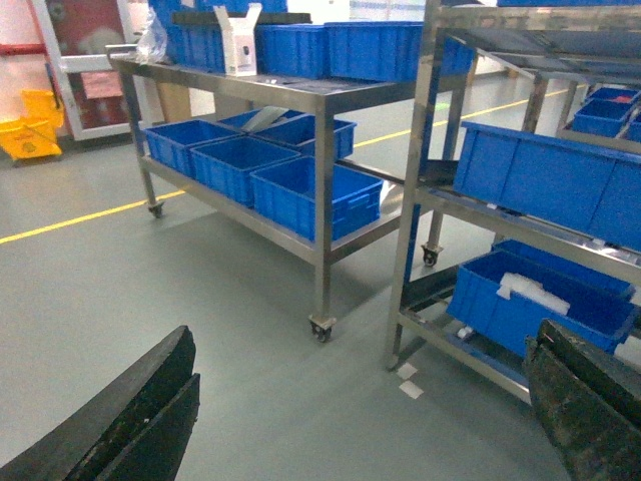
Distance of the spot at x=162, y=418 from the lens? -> approx. 8.3 cm
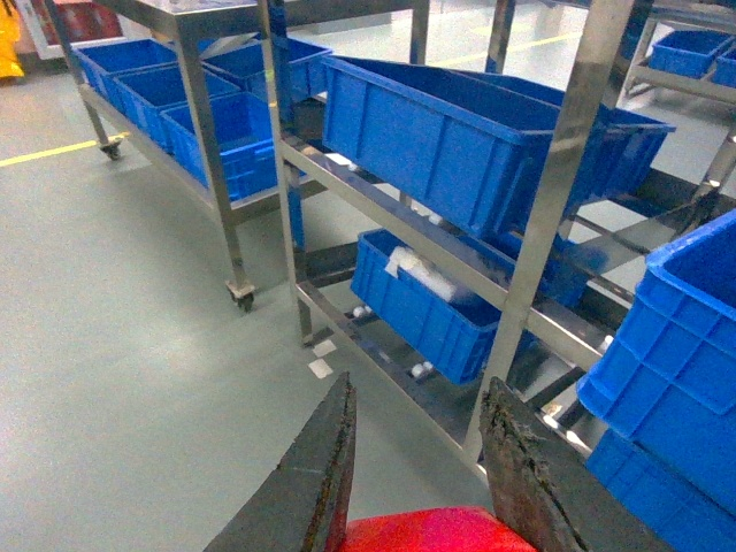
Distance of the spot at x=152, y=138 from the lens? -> approx. 166.5 cm
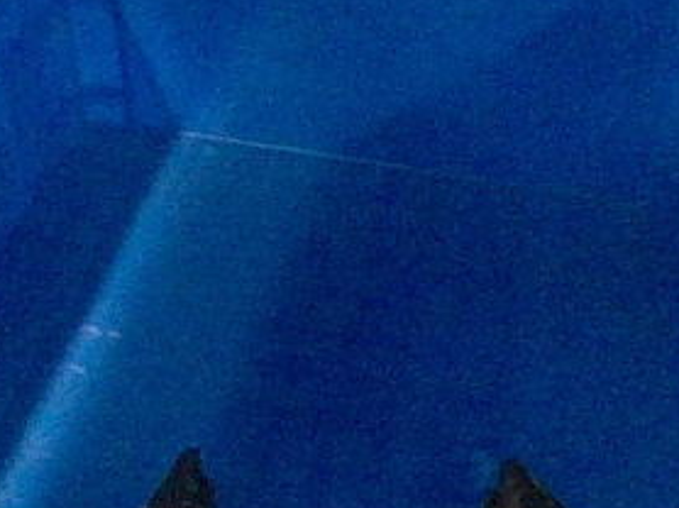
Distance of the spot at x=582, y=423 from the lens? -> approx. 39.2 cm
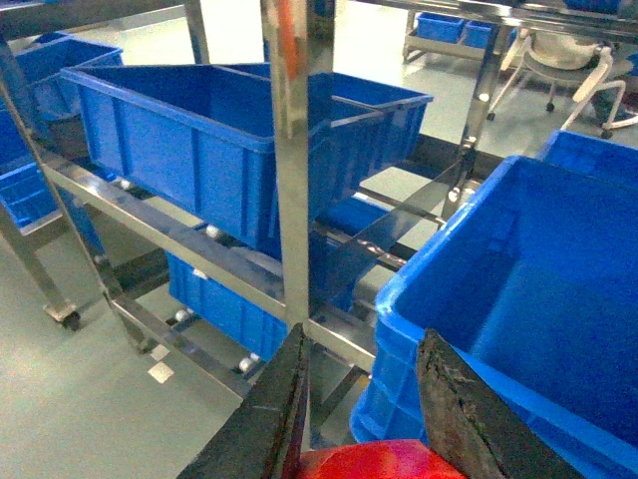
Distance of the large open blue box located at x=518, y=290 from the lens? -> approx. 58.4 cm
